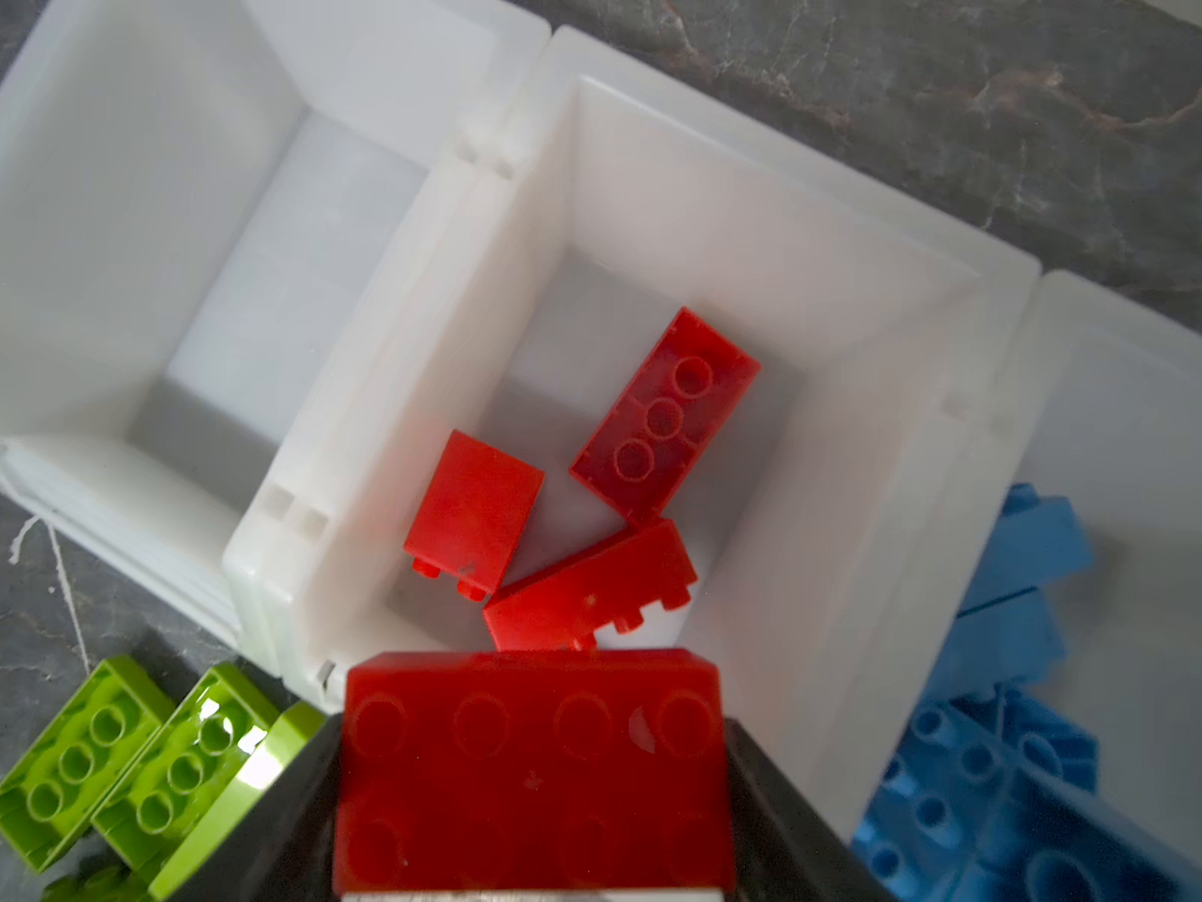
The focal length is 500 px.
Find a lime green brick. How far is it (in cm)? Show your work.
Pixel: (41, 806)
Edges: (43, 732), (110, 788)
Span in the image = √((110 − 43)² + (788 − 732)²) = 87 px
Real span ≈ 3.1 cm
Depth = focal length × real span / span in the image = 500 × 3.1 / 87 = 17.8 cm
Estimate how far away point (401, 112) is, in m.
0.170
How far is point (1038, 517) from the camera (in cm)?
14.6
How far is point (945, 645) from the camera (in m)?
0.145
